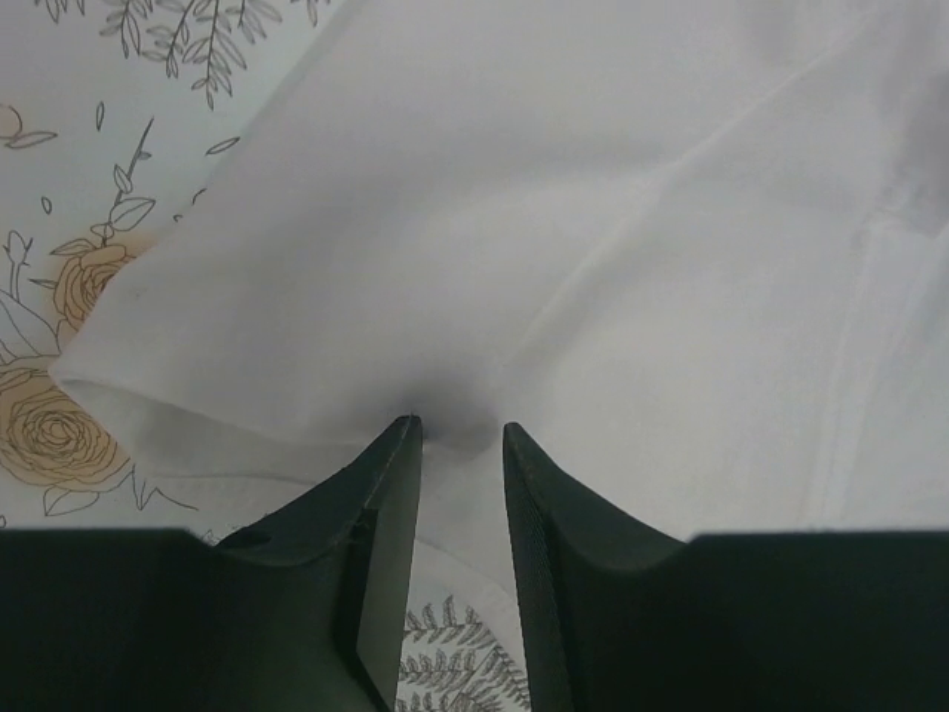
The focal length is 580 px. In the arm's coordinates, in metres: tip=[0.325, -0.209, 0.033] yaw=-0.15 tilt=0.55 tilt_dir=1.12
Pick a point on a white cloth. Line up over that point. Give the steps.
White cloth: pixel (641, 230)
Spot straight below the gripper: (445, 398)
Gap right in the picture: about 0.054 m
Gap up in the picture: about 0.048 m
Picture right, in the arm's axes = (cos(yaw), sin(yaw)) = (cos(-0.15), sin(-0.15)) = (0.989, -0.149)
Picture up, in the arm's axes = (-sin(yaw), cos(yaw)) = (0.149, 0.989)
Move = gap right * picture right + gap up * picture up = 0.054 * (0.989, -0.149) + 0.048 * (0.149, 0.989) = (0.061, 0.039) m
New position = tip + move = (0.325, -0.209) + (0.061, 0.039) = (0.386, -0.170) m
Length of the move = sqrt(0.061^2 + 0.039^2) = 0.072 m
Lined up to begin with (within 0.02 m)? 0.072 >= 0.02, so no
